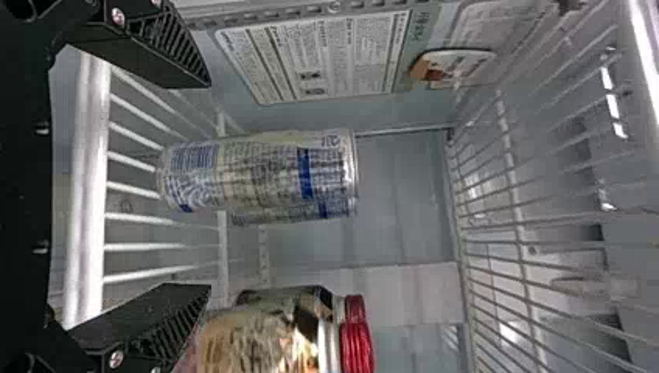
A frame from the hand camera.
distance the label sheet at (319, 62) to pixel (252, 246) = 27.8 cm
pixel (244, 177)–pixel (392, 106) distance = 23.5 cm
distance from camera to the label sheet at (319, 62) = 28.9 cm
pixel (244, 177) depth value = 22.1 cm
